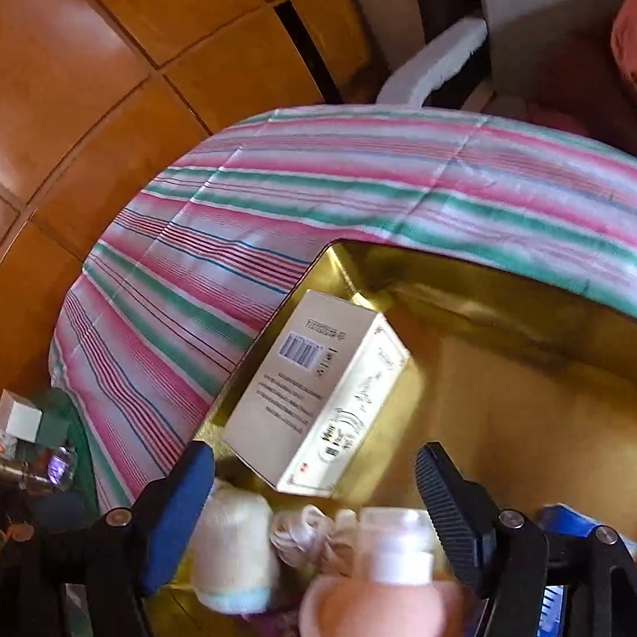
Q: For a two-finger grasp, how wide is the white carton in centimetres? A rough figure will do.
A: roughly 7 centimeters
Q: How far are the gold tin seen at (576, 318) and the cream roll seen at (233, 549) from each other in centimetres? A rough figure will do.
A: roughly 21 centimeters
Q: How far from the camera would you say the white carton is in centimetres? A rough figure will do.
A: roughly 17 centimeters
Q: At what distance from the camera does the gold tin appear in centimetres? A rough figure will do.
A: roughly 14 centimeters
